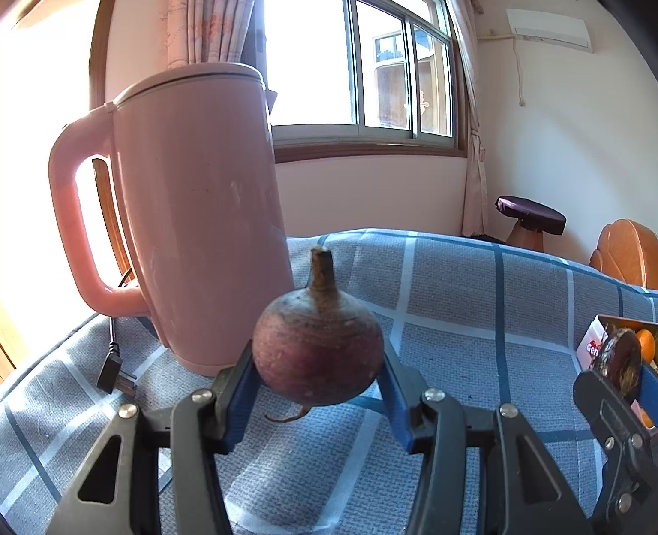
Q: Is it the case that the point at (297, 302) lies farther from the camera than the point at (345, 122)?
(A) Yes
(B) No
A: B
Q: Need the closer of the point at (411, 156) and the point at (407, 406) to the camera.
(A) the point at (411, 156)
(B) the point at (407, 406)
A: B
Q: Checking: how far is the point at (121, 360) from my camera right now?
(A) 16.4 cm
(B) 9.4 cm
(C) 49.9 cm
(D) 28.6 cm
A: A
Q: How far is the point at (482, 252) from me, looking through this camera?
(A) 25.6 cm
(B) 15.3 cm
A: A
